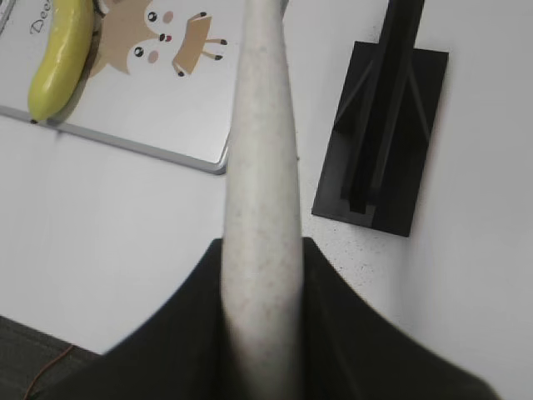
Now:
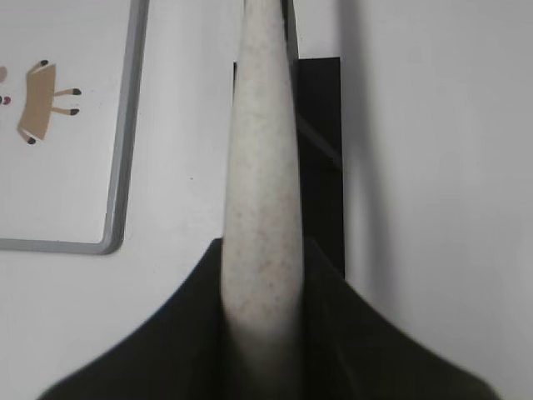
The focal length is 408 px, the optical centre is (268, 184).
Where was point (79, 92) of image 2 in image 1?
[225, 43]
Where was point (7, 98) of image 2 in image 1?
[168, 37]
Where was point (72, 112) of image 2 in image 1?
[216, 58]
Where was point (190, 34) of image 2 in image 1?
[324, 12]
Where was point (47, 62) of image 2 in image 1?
[205, 13]
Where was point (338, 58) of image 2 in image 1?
[447, 53]
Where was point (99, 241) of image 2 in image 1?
[216, 161]
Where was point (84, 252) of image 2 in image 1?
[202, 167]
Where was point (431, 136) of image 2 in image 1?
[518, 135]
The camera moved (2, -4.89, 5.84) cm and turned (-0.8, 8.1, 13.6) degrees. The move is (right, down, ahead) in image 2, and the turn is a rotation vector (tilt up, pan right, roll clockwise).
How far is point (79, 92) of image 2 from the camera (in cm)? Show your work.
Same point in image 1: (225, 43)
Lens distortion: small
With the camera's turn undone = (225, 43) rotated by (0.8, -8.1, -13.6) degrees = (131, 54)
Parallax in x = 131 - 79 = 52 px
Pixels from centre = 131 - 268 = -137 px
Depth = (focal length * move right - pixels from centre * move ahead) / parallax = (408 * 2 - (-137) * 5.84) / 52 = (816 - (-800.08)) / 52 = 1616.08 / 52 = 31.1 cm
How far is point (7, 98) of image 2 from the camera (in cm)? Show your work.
Same point in image 1: (168, 37)
Lens distortion: small
With the camera's turn undone = (168, 37) rotated by (0.8, -8.1, -13.6) degrees = (69, 59)
Parallax in x = 69 - 7 = 62 px
Pixels from centre = 69 - 268 = -199 px
Depth = (focal length * move right - pixels from centre * move ahead) / parallax = (408 * 2 - (-199) * 5.84) / 62 = (816 - (-1162.16)) / 62 = 1978.16 / 62 = 31.9 cm
